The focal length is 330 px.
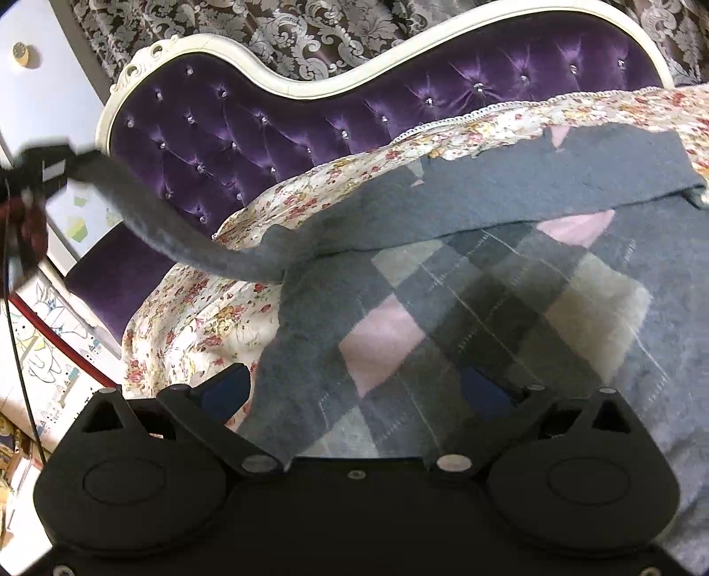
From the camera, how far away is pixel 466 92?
0.456m

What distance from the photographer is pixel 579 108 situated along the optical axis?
1.051 ft

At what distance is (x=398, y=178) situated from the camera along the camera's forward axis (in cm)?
38.1

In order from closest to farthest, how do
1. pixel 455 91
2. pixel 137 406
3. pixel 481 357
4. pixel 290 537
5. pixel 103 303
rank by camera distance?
pixel 290 537, pixel 137 406, pixel 481 357, pixel 455 91, pixel 103 303

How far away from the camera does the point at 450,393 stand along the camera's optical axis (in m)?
0.156

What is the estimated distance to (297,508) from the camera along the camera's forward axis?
4.6 cm

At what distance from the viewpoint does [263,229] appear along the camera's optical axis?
19.40 inches

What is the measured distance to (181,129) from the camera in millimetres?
604

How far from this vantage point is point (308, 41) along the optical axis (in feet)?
1.695

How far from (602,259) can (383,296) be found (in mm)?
153

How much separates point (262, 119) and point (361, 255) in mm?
506

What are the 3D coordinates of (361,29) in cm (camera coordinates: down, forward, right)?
(-49.6, 48.0, 0.6)

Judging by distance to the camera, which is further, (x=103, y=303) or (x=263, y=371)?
(x=103, y=303)

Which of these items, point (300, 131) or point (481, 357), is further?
point (300, 131)

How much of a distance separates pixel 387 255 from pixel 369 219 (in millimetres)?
78

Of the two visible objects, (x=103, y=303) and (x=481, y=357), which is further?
(x=103, y=303)

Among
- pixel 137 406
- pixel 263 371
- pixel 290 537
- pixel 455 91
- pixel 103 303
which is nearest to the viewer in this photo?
pixel 290 537

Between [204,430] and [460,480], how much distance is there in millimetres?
56

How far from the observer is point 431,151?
0.413 m

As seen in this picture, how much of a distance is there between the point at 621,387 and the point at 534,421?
8.3 cm

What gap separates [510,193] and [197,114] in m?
0.671

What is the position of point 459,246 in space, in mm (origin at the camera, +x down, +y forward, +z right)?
(-34, 238, 76)

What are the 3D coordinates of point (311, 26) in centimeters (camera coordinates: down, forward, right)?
(-53.0, 49.9, -9.3)
